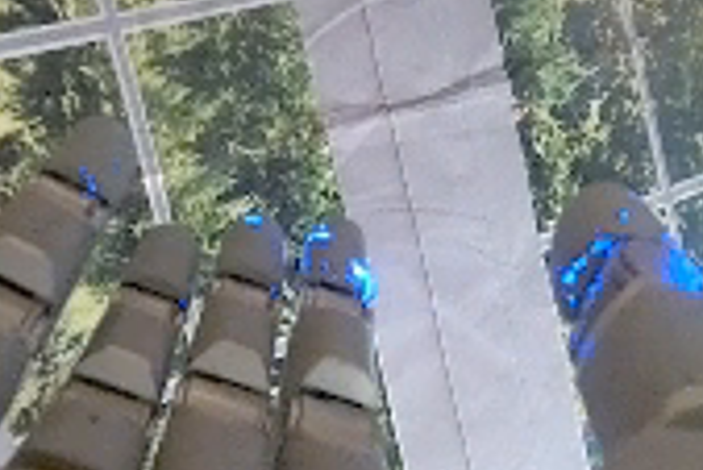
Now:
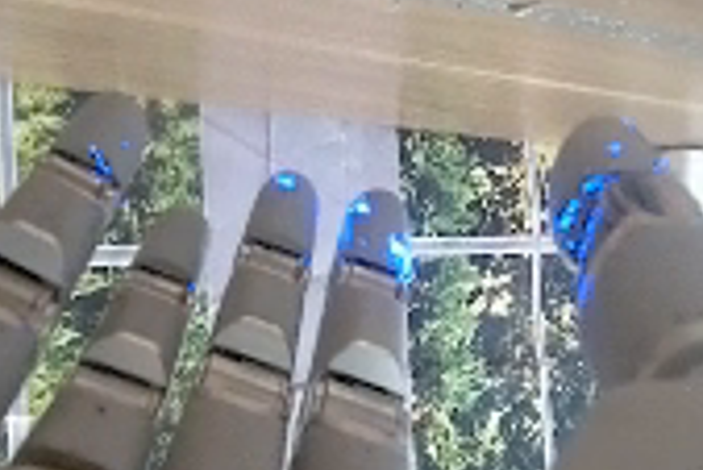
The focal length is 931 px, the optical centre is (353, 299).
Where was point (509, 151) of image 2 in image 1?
out of view
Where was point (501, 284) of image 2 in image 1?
out of view
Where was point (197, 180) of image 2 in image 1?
out of view
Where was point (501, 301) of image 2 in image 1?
out of view
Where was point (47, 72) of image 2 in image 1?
out of view
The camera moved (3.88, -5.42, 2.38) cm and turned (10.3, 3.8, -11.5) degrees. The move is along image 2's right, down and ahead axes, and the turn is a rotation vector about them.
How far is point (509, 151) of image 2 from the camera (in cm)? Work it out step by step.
Match in image 1: out of view, so can't triangulate
Depth ~ 69.7 cm
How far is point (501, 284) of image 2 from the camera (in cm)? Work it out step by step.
Match in image 1: out of view, so can't triangulate
Depth ~ 68.9 cm
